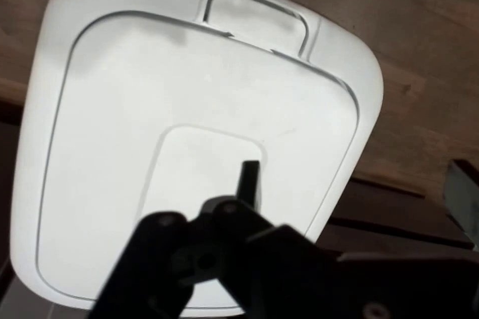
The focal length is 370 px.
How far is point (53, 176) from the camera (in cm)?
33.3
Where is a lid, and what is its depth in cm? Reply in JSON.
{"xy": [185, 103], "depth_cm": 32.3}
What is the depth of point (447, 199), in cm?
16.0
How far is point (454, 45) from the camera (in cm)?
109.3
